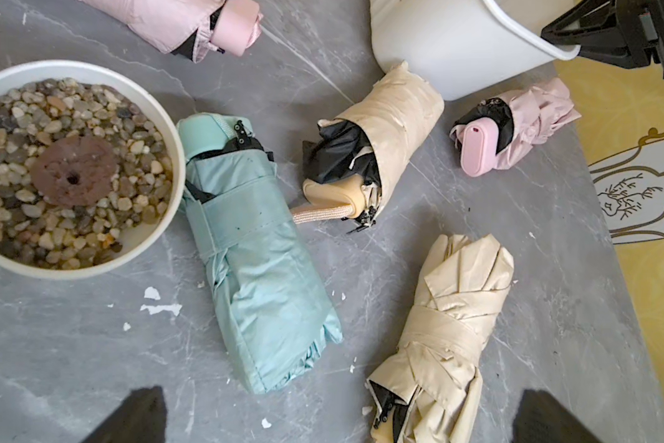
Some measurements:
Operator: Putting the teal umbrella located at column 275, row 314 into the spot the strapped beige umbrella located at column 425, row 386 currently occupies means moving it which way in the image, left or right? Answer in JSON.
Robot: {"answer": "right"}
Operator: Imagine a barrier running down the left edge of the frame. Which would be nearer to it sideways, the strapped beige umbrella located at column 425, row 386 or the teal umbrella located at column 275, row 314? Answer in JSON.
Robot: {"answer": "the teal umbrella"}
